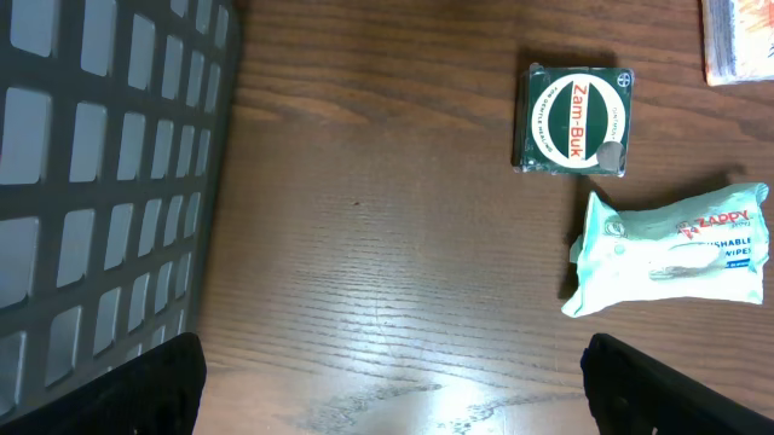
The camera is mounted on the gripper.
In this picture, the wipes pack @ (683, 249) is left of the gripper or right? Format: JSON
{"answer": "right"}
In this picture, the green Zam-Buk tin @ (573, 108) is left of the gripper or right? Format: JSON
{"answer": "right"}
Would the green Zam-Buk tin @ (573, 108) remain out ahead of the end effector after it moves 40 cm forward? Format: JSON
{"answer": false}
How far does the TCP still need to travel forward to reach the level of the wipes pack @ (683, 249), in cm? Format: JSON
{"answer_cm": 12.3}
